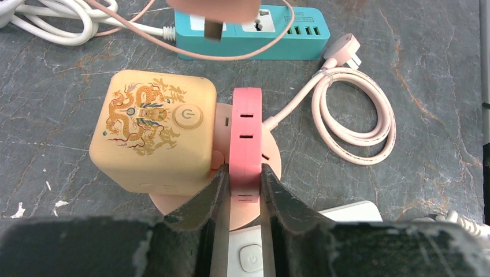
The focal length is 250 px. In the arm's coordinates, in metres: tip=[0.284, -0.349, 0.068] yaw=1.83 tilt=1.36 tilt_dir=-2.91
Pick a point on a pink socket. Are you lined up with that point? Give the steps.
Pink socket: at (247, 135)
Where the gripper would land, going straight down: (245, 170)
Offset right in the image ≈ -0.002 m
Offset up in the image ≈ 0.010 m
Image right, in the arm's axes = (cos(yaw), sin(yaw)) = (cos(1.83), sin(1.83)) = (-0.256, 0.967)
Image up, in the arm's axes = (-sin(yaw), cos(yaw)) = (-0.967, -0.256)
Move = offset right · image right + offset up · image up = -0.002 · (-0.256, 0.967) + 0.010 · (-0.967, -0.256) = (-0.009, -0.004) m
Target = tip + move = (0.284, -0.349) + (-0.009, -0.004) = (0.275, -0.353) m
Length of the move = √((-0.009)² + (-0.004)²) = 0.010 m
Lined up (within 0.02 m)? 0.010 < 0.02, so yes
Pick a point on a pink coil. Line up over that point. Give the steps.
Pink coil: at (386, 119)
Where the gripper would land, going straight down: (245, 170)
Offset right in the image ≈ 0.149 m
Offset up in the image ≈ 0.079 m
Image right, in the arm's axes = (cos(yaw), sin(yaw)) = (cos(1.83), sin(1.83)) = (-0.256, 0.967)
Image up, in the arm's axes = (-sin(yaw), cos(yaw)) = (-0.967, -0.256)
Move = offset right · image right + offset up · image up = 0.149 · (-0.256, 0.967) + 0.079 · (-0.967, -0.256) = (-0.115, 0.124) m
Target = tip + move = (0.284, -0.349) + (-0.115, 0.124) = (0.169, -0.225) m
Length of the move = √((-0.115)² + 0.124²) = 0.169 m
Lined up to begin with (within 0.02 m)? 0.169 ≥ 0.02, so no
